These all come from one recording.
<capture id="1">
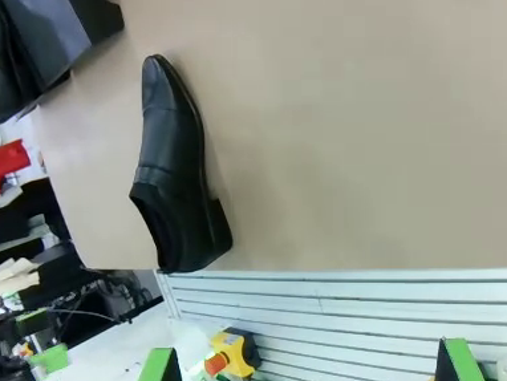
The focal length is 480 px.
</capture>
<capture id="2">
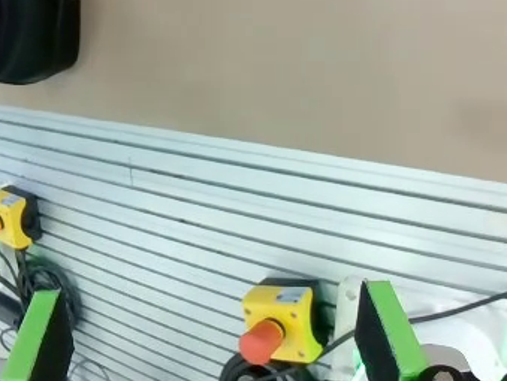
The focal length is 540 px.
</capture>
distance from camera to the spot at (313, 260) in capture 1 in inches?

20.8 in

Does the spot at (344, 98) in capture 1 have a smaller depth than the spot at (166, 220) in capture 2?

yes

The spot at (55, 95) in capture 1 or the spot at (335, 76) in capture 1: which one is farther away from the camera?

the spot at (55, 95) in capture 1

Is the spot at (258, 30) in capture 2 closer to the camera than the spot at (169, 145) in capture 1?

yes

